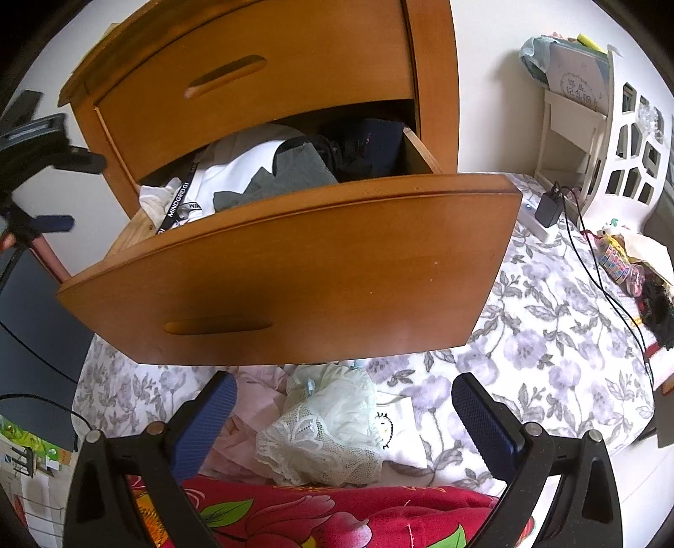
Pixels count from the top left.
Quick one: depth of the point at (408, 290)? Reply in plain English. It's roughly 139 millimeters from the lens.
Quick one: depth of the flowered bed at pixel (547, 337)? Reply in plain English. It's roughly 291 millimeters from the lens.
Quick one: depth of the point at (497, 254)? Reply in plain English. It's roughly 116 millimeters from the lens.
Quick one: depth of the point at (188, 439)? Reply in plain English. It's roughly 65 millimeters from the lens.
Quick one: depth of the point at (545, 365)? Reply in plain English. It's roughly 269 millimeters from the lens.
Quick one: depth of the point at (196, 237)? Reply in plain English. It's roughly 107 millimeters from the lens.
